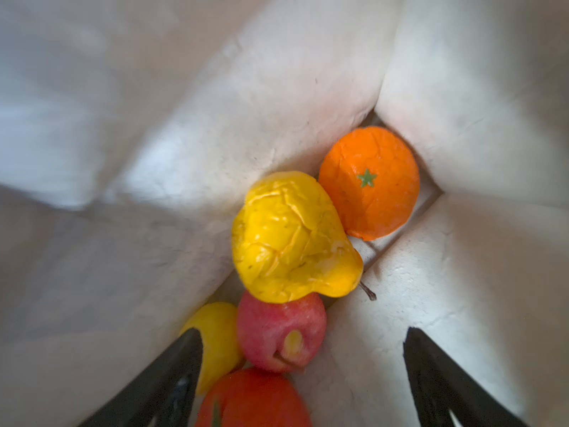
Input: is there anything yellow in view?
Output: yes, there is
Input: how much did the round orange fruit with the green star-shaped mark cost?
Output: i can't tell its price from a photo.
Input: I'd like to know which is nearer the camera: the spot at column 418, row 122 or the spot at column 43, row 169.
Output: spot at column 43, row 169
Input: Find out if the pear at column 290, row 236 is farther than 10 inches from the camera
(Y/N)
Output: N.
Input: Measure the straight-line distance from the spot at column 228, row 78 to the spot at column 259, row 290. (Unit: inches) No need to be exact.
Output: 4
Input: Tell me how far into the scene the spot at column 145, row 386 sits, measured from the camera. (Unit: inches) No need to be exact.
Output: 3
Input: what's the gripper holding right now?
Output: it doesn't look like it's holding anything, since the space between its fingers is empty.
